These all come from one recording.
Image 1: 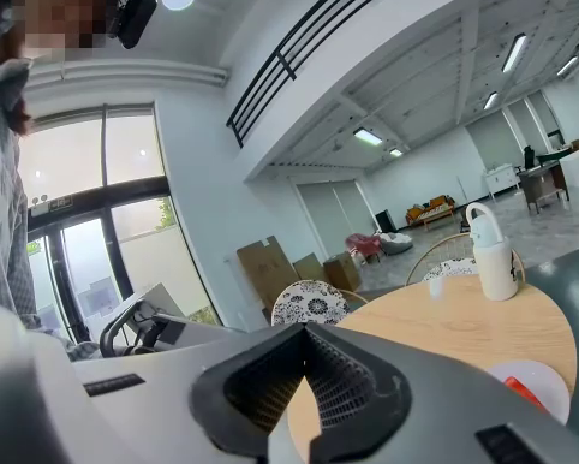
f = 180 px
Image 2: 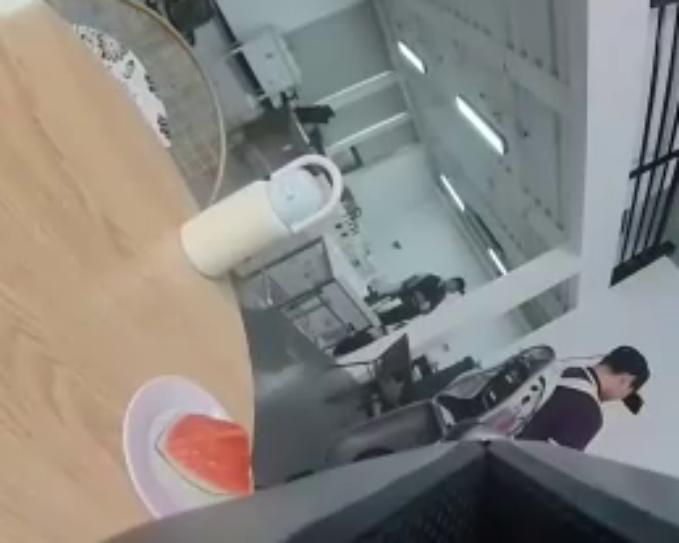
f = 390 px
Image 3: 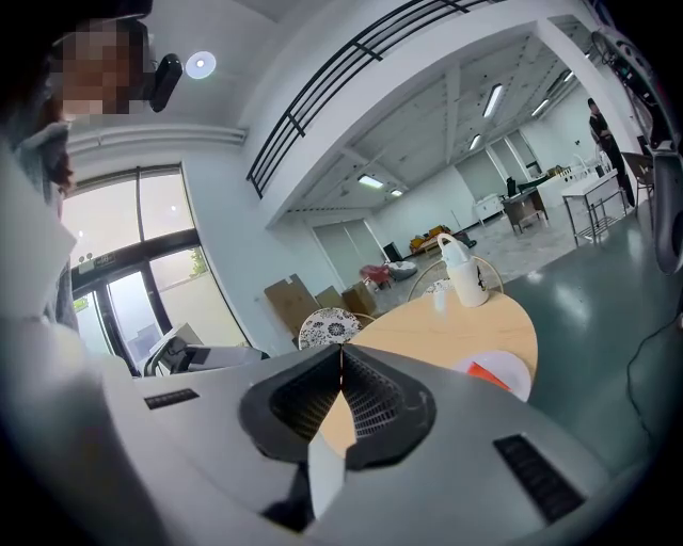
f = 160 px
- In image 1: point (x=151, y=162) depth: 2.45 meters
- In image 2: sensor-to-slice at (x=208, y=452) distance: 0.32 meters
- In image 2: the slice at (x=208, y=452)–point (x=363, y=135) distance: 5.63 meters
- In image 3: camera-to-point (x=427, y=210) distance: 5.07 meters
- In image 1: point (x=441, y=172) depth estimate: 4.28 meters
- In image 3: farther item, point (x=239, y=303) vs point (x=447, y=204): point (x=447, y=204)
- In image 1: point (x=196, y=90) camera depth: 2.90 meters
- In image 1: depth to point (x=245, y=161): 2.87 meters
